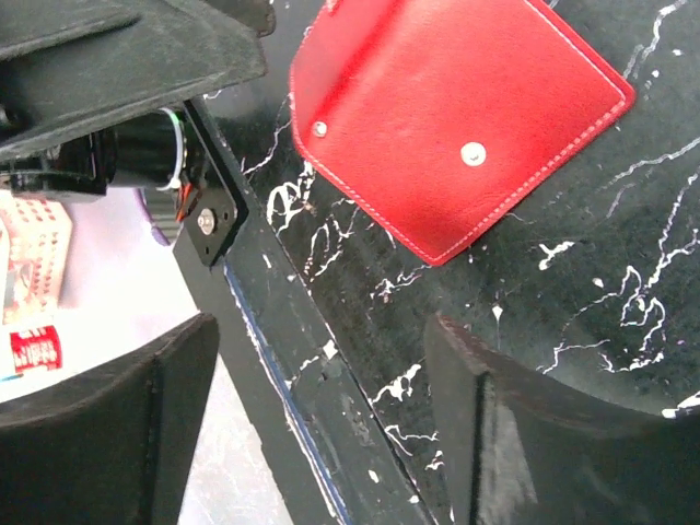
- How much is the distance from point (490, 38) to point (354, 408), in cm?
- 20.0 cm.
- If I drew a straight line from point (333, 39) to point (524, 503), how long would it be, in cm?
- 19.1 cm.
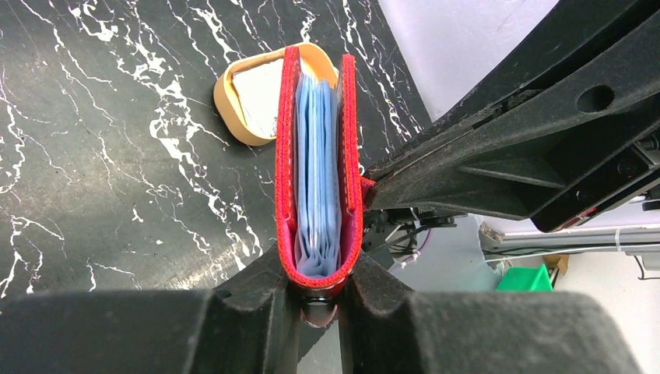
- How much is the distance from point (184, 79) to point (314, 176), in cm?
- 37.2 cm.
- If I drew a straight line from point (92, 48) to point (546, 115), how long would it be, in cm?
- 40.6 cm.
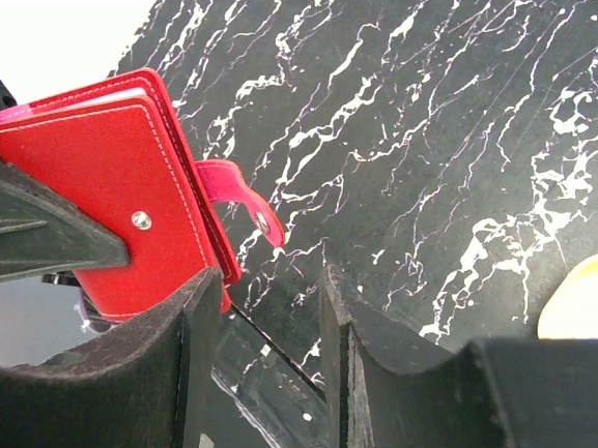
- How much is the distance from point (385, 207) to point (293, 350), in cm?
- 16.5 cm.
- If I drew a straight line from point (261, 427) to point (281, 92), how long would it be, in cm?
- 36.2 cm.
